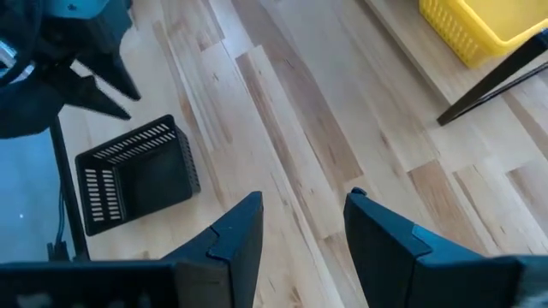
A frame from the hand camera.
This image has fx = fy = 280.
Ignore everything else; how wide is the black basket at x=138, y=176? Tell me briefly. Something like 15 cm.
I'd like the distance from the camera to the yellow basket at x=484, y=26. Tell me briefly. 24 cm, roughly.
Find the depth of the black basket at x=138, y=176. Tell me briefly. Roughly 41 cm.
